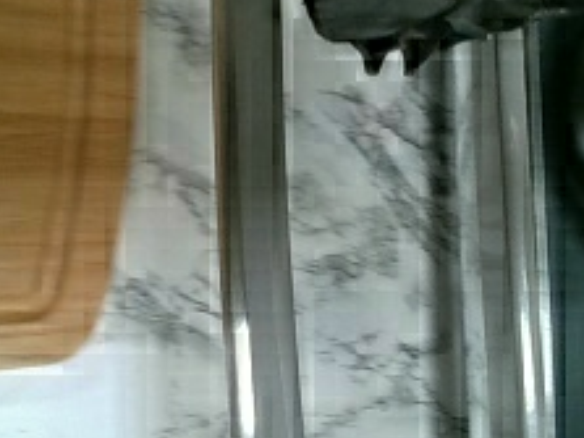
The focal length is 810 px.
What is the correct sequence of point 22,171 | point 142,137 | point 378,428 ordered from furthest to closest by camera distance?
1. point 378,428
2. point 142,137
3. point 22,171

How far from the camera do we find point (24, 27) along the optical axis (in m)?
0.264

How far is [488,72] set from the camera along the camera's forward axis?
0.342m

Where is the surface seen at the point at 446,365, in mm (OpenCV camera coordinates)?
(66, 63, 353)

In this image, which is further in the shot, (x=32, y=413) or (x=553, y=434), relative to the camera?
(x=553, y=434)

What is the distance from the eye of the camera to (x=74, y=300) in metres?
0.266

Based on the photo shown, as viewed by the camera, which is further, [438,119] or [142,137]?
[438,119]

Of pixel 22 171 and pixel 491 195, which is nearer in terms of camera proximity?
pixel 22 171

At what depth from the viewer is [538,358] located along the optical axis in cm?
31.9

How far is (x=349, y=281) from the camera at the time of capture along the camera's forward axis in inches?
13.30

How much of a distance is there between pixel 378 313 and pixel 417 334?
0.069 feet

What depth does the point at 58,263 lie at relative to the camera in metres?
0.265

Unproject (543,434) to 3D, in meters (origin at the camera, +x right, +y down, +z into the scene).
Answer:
(0.095, 0.081, 0.315)

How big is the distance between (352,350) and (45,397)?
125 mm

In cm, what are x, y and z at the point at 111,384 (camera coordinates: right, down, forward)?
(-6.5, 5.9, 29.0)

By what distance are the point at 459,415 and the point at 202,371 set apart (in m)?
0.117

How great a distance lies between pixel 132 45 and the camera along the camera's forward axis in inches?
11.11

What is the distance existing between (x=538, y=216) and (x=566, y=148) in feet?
0.099

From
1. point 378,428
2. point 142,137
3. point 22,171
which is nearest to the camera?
point 22,171

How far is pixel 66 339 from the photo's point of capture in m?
0.264

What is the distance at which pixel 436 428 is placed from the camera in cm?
35.0

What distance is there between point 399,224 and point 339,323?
5.1 cm
